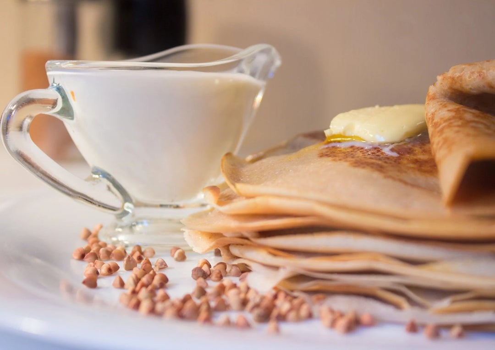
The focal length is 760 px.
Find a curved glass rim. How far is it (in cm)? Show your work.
Position in the image: (160, 65)
Edge pixels: (47, 67), (272, 47)
Size in the image = sqrt((272 - 47)^2 + (67 - 47)^2) = 226 px
Physical size: about 9.1 cm
Distance from the camera = focal length * physical size / size in the image = 760 * 9.1 / 226 = 30.6 cm
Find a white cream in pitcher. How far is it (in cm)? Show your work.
Position in the image: (174, 124)
Edge pixels: (66, 123), (242, 128)
Size in the image = sqrt((242 - 66)^2 + (128 - 123)^2) = 176 px
Physical size: about 7.2 cm
Distance from the camera = focal length * physical size / size in the image = 760 * 7.2 / 176 = 31.1 cm
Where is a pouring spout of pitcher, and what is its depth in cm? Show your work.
Position in the image: (259, 61)
Edge pixels: (231, 57), (281, 61)
Size in the image = sqrt((281 - 231)^2 + (61 - 57)^2) = 50 px
Physical size: about 2.3 cm
Distance from the camera = focal length * physical size / size in the image = 760 * 2.3 / 50 = 35.0 cm
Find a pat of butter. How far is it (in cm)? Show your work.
Position in the image: (379, 123)
Edge pixels: (325, 131), (425, 120)
Size in the image = sqrt((425 - 325)^2 + (131 - 120)^2) = 101 px
Physical size: about 3.8 cm
Distance from the camera = focal length * physical size / size in the image = 760 * 3.8 / 101 = 28.6 cm
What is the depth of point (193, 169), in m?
0.318
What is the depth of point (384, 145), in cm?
27.7
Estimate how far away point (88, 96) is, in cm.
29.9
